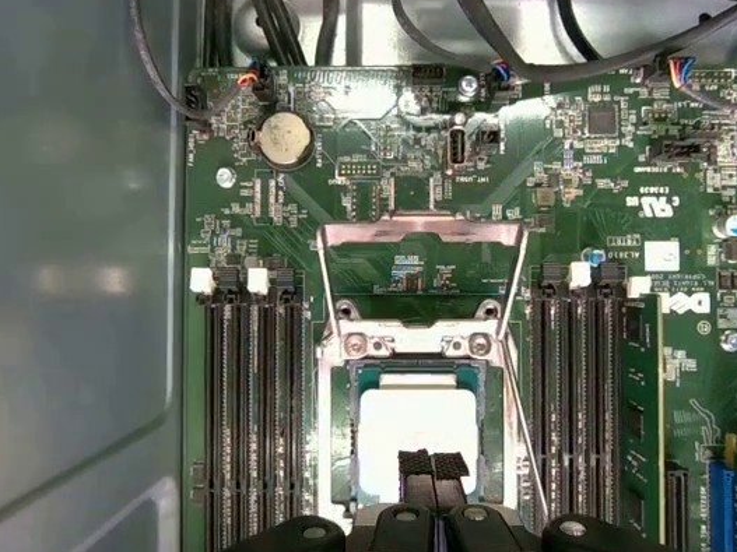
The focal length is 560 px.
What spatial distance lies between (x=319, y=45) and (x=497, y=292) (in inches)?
4.94

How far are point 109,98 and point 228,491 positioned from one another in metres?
0.14

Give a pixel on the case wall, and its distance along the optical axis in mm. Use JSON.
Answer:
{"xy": [62, 267], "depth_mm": 147}

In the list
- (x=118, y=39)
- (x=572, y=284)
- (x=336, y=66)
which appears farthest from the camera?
(x=336, y=66)

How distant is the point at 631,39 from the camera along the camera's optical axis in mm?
221

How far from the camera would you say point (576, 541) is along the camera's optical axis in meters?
0.10

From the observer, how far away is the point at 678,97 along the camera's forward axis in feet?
0.68

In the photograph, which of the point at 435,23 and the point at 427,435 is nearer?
the point at 427,435

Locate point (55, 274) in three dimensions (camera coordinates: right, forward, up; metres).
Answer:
(-0.079, 0.144, 0.000)

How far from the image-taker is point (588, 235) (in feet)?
0.68

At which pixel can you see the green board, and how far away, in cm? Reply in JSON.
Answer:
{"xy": [369, 129], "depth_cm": 21.4}

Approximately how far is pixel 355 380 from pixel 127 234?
9.4 centimetres

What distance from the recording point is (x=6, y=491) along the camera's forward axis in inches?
5.04

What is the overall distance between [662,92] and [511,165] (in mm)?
66

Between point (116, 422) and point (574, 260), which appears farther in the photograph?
point (574, 260)

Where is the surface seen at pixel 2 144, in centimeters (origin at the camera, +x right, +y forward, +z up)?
(-8.0, 12.3, 2.9)

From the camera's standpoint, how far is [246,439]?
0.21m

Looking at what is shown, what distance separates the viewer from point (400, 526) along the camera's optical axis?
109 mm

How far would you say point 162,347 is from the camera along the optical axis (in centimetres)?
20.7
